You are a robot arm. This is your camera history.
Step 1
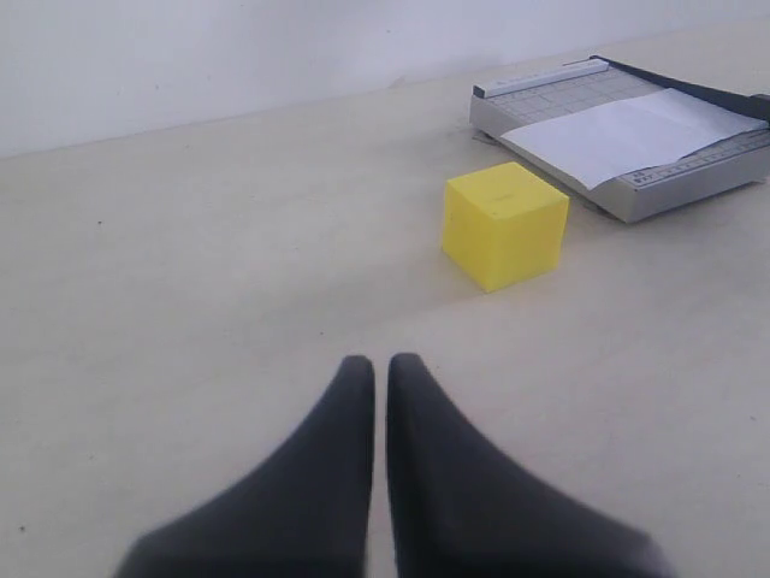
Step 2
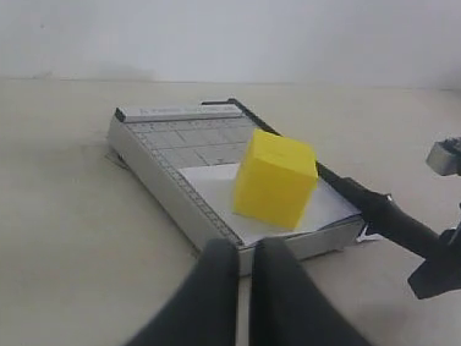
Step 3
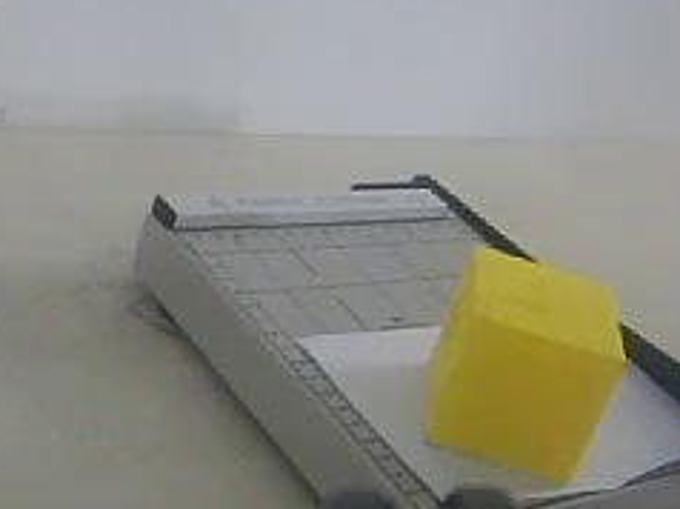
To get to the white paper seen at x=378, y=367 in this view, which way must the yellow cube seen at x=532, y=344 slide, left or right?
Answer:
Left.
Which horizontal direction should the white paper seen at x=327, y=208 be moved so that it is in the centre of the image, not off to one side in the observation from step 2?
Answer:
Left.
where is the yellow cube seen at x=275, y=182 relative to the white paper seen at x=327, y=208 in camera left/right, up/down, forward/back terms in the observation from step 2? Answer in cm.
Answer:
Left by 5.5 centimetres / up by 3.0 centimetres / back by 7.0 centimetres.
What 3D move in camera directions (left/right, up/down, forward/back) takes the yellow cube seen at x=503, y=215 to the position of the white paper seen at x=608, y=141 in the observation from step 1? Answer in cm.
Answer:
Right by 11.8 centimetres / up by 7.4 centimetres / forward by 13.1 centimetres.
